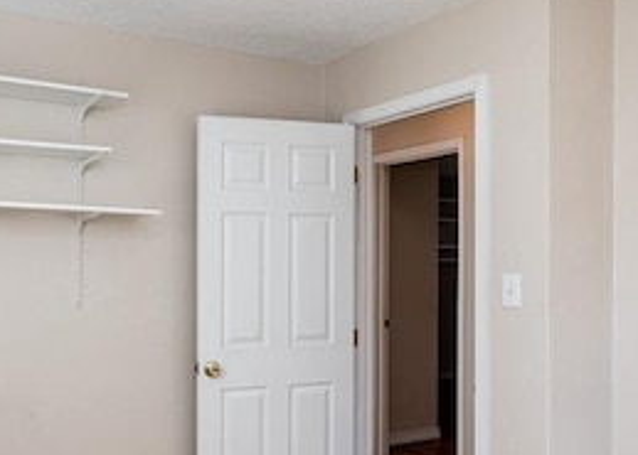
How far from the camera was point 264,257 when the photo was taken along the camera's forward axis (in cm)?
316

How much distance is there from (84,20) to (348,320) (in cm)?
176

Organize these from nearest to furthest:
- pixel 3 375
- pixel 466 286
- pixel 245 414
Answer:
pixel 3 375, pixel 245 414, pixel 466 286

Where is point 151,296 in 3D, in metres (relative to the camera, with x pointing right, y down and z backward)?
(-0.76, 0.31, -3.02)

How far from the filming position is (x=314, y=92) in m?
3.66

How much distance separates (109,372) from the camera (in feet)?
9.38

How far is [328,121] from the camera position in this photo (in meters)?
3.60

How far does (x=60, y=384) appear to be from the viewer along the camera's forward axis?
2721mm

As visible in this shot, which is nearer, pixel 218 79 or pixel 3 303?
pixel 3 303

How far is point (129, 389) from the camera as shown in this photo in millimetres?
2906

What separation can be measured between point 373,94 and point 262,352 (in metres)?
1.27

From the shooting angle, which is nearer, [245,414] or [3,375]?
[3,375]

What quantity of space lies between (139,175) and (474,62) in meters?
1.43

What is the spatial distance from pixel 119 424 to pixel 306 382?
881 mm

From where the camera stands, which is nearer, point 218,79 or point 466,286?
point 218,79

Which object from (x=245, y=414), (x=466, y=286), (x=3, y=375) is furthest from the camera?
(x=466, y=286)

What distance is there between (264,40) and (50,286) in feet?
4.80

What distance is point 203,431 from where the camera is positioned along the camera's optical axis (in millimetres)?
2950

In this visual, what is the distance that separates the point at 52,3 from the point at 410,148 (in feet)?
8.46

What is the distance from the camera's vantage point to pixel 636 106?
2694 millimetres

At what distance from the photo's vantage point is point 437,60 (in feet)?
9.86

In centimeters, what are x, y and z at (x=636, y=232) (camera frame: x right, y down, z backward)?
(110, 4, -266)

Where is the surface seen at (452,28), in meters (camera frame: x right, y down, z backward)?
(0.49, -0.76, -2.95)
